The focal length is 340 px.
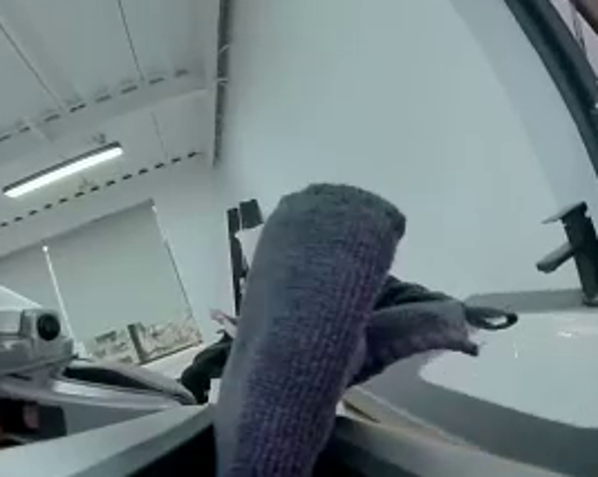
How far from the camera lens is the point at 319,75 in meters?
1.440

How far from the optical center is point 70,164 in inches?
101.07

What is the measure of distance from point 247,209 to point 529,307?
2.885 meters

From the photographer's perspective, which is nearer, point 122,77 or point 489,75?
point 489,75

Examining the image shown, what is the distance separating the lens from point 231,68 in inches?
100.49

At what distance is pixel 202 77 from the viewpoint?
2.821 m

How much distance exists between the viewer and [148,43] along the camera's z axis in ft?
7.236

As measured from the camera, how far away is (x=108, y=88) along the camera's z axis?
96.60 inches

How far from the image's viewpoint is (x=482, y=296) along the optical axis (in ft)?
3.110

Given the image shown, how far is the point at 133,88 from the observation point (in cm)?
261.6

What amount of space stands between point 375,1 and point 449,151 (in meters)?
0.531

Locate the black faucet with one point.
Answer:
(576, 249)

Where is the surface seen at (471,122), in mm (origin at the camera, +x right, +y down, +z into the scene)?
(457, -304, 830)

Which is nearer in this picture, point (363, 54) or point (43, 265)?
point (363, 54)

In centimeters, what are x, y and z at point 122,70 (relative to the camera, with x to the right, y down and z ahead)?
(-140.2, -137.9, 233.9)

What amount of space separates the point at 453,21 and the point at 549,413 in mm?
852

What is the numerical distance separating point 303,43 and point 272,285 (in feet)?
5.411

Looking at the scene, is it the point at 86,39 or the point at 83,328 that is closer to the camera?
the point at 86,39
